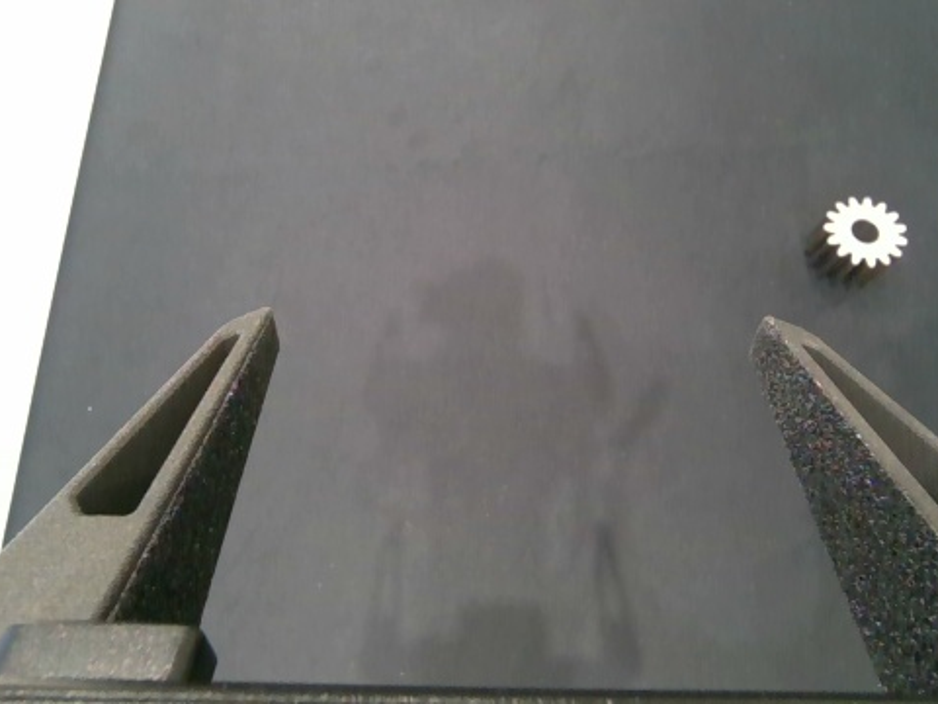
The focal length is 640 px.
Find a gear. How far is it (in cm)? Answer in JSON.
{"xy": [856, 245], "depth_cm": 33.7}
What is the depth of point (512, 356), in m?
0.35
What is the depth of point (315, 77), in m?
0.43
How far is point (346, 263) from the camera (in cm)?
38.0
